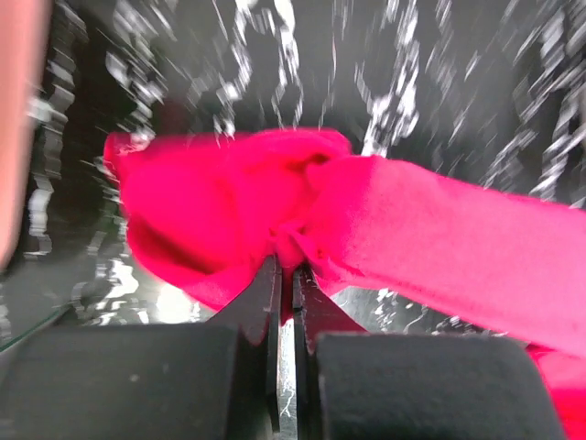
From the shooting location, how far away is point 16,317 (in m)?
0.374

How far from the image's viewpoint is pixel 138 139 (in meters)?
0.373

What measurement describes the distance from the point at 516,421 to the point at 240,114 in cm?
38.4

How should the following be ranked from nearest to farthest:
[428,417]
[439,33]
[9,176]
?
[428,417], [9,176], [439,33]

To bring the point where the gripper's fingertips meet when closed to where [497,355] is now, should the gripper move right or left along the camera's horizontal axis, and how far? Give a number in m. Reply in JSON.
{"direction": "right", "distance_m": 0.021}

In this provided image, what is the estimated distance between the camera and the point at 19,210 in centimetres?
36.5

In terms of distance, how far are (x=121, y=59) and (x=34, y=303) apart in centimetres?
27.3

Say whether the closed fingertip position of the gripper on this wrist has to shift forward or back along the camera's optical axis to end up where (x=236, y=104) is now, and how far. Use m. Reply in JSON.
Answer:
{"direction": "forward", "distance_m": 0.231}

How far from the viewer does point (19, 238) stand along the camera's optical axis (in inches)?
14.50

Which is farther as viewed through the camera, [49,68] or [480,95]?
[480,95]

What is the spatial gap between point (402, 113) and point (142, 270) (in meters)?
0.334

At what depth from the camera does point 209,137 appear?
0.379m

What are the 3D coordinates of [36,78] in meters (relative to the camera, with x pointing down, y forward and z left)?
(-0.146, 0.355, 0.260)

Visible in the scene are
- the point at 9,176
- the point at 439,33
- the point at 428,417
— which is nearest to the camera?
the point at 428,417

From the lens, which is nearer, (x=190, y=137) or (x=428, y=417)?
(x=428, y=417)

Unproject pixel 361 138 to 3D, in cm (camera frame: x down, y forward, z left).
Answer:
(-9.4, 39.6, -7.4)

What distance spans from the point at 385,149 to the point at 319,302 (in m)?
0.332

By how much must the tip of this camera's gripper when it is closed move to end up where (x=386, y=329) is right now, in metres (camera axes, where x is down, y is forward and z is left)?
(0.105, 0.267, -0.110)

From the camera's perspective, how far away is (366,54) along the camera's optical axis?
1.276 feet

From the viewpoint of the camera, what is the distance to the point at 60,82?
0.361m

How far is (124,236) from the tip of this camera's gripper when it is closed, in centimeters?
29.1

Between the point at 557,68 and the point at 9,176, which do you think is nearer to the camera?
the point at 9,176

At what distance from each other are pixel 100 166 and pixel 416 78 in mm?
355

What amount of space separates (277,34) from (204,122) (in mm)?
122

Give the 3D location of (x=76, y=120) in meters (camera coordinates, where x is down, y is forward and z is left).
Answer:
(-0.106, 0.365, 0.225)

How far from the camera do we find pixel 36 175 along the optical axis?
365mm

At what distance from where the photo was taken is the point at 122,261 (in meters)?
0.381
